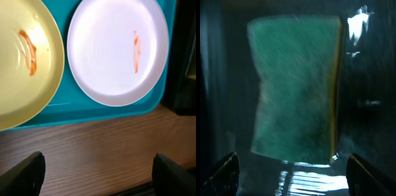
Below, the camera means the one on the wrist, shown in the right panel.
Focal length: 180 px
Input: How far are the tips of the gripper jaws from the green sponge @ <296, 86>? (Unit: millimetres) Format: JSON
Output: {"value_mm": 44}
